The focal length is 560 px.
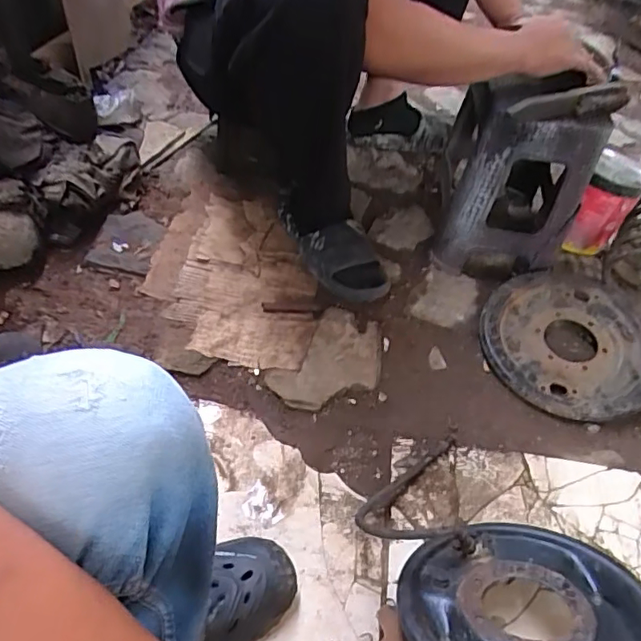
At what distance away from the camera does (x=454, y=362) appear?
3.140 feet

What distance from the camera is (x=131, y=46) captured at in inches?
58.42

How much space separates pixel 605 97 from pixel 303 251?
0.518 m

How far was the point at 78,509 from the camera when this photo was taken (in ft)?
0.859

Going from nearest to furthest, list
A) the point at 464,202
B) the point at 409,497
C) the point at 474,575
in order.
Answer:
the point at 474,575, the point at 409,497, the point at 464,202

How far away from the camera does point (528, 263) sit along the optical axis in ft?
3.548

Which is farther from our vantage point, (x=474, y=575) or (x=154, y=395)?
(x=474, y=575)

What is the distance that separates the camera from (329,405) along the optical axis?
866 mm

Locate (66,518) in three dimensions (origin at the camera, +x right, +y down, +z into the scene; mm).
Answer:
(-125, 98, 261)

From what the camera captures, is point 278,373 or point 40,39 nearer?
point 278,373

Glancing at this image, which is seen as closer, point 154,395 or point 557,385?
point 154,395

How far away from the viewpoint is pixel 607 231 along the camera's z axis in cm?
110.7

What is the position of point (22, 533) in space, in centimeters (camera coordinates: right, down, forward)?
(-13.6, 9.7, 24.1)

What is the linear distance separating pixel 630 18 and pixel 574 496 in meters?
1.935

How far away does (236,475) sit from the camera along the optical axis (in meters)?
0.763

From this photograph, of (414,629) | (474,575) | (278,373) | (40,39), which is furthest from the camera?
(40,39)

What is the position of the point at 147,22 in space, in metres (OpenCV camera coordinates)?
(-0.443, -0.753, 1.471)

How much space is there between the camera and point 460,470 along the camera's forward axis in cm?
81.9

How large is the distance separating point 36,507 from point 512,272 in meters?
0.998

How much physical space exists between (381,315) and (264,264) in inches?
9.29

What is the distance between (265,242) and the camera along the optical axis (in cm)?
106.2

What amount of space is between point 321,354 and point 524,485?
0.365 meters

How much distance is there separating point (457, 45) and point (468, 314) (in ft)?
1.396
